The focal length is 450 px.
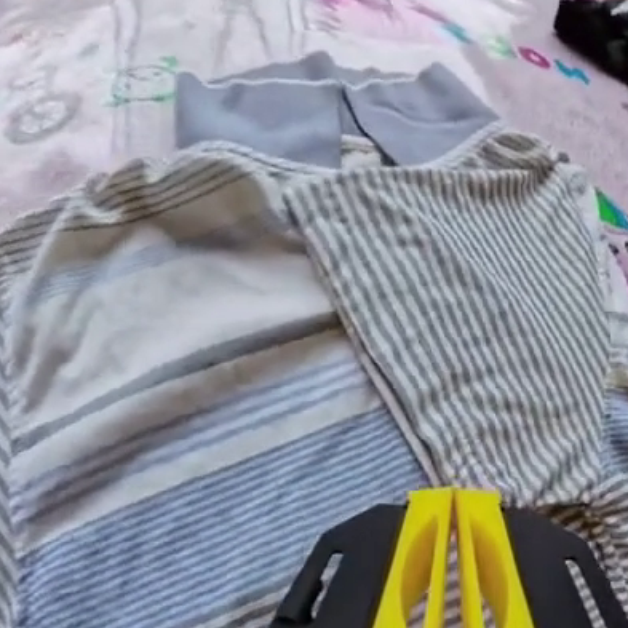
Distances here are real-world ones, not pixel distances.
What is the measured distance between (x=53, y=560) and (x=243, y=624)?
0.363ft

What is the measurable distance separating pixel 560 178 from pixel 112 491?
40.6cm

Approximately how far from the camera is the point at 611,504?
0.231 metres

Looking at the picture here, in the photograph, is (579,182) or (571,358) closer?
(571,358)

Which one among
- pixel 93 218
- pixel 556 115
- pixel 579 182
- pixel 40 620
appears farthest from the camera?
pixel 556 115

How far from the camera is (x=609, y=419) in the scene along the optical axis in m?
0.267

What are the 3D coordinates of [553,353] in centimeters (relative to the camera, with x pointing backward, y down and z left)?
(-28.0, 1.9, -16.0)

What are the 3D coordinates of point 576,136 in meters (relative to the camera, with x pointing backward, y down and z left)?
(-0.453, -0.223, -0.267)

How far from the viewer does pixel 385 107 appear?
37.6 cm

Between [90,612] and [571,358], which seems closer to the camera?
[90,612]

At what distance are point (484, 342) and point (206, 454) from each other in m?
0.175

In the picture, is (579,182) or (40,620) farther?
(579,182)

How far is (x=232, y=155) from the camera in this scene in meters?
0.285

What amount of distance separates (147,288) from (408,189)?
0.172 metres

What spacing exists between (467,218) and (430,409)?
15.3 cm

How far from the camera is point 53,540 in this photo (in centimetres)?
20.5

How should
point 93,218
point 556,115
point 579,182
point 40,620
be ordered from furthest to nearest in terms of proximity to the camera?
point 556,115 > point 579,182 > point 93,218 > point 40,620

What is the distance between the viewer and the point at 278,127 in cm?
33.4

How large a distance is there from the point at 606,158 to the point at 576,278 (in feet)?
0.789

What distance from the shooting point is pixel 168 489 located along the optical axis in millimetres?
220

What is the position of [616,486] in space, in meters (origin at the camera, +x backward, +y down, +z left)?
(-0.235, 0.101, -0.199)

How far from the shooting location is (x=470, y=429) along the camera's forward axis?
0.236 meters

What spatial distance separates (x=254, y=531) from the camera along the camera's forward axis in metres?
0.206
